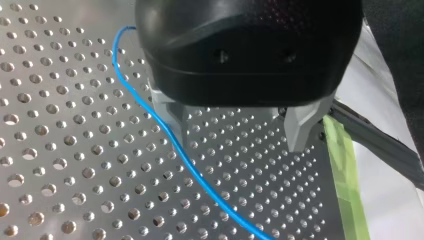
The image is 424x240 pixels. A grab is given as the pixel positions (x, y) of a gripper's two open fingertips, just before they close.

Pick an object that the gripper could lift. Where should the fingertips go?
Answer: [[99, 65], [130, 69]]

